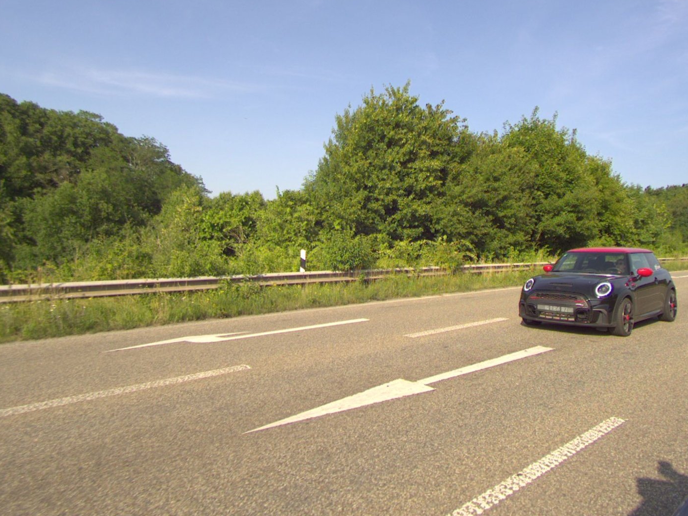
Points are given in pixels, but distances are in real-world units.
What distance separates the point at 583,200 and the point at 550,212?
5.28 ft

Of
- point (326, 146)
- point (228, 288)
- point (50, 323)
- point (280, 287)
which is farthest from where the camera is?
point (326, 146)

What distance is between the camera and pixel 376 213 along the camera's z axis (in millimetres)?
20182

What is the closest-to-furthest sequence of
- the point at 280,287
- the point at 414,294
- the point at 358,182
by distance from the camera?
the point at 280,287 < the point at 414,294 < the point at 358,182

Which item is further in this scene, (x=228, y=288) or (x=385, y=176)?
(x=385, y=176)

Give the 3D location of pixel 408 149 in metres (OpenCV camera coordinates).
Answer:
(2.66, -4.36, 20.36)

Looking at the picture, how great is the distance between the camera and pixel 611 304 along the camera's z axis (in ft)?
26.7

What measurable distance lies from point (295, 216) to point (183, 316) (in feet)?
28.2

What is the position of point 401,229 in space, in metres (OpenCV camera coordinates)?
(2.40, -1.14, 20.59)

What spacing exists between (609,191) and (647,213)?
19.3ft

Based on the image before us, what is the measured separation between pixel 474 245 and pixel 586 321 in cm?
1263

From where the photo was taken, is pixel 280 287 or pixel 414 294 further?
pixel 414 294

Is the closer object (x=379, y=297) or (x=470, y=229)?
(x=379, y=297)

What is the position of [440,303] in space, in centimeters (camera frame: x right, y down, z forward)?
(239, 106, 1235)

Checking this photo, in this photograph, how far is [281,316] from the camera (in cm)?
1000

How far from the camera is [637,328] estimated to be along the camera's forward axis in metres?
8.81

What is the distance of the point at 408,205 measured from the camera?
1996 cm

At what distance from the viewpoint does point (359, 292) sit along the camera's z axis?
1272 cm

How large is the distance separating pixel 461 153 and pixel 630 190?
63.5 feet

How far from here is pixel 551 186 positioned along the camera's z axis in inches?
1021

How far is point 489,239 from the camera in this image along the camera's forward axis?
2108 centimetres

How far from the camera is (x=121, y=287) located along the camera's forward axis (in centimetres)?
933

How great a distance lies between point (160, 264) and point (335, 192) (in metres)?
9.44
